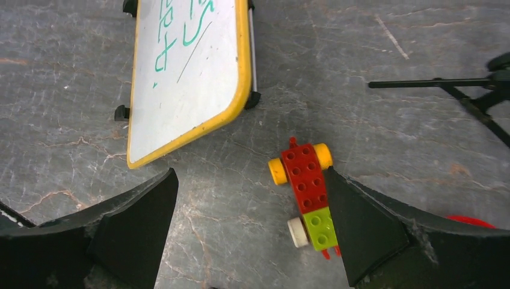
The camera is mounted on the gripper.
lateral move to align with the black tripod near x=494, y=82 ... Right: 208 millimeters
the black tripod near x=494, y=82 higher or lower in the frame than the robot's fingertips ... Higher
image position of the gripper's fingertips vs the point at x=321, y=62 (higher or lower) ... Lower
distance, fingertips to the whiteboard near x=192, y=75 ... 83 millimeters
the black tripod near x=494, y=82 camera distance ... 221 millimeters
